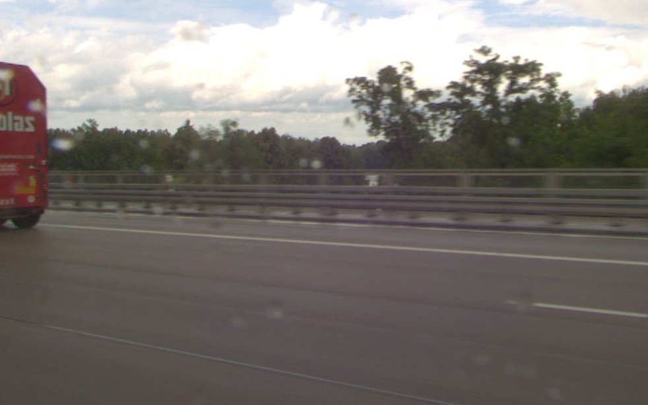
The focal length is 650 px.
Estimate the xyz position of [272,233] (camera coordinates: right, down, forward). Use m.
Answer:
(-1.15, 0.68, 14.73)

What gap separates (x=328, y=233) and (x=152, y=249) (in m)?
4.48

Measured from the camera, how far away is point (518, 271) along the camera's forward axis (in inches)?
370

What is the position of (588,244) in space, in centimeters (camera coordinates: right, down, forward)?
(519, 79, 1254)

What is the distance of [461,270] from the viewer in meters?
9.51

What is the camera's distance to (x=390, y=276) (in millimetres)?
9059

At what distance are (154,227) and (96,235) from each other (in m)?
2.27

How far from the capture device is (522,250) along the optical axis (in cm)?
1173

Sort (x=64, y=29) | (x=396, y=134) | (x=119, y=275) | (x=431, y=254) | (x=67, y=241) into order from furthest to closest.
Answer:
1. (x=396, y=134)
2. (x=64, y=29)
3. (x=67, y=241)
4. (x=431, y=254)
5. (x=119, y=275)

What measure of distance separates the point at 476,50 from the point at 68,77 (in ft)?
113

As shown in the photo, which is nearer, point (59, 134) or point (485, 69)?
point (59, 134)

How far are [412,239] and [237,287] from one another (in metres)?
6.10

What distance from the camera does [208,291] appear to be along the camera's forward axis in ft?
26.1

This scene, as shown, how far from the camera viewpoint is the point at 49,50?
16041 mm

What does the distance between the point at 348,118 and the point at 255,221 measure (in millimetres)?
28615

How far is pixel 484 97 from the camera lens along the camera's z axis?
4726 centimetres

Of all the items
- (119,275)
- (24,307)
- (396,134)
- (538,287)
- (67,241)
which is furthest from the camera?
(396,134)

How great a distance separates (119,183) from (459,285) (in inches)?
749

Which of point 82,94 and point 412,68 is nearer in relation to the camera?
point 82,94

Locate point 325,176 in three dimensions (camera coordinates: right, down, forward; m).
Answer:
(0.08, -0.80, 20.85)

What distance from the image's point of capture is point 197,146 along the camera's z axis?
41.0m

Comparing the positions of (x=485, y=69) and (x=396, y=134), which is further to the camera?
(x=485, y=69)

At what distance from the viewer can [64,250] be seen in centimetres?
1221
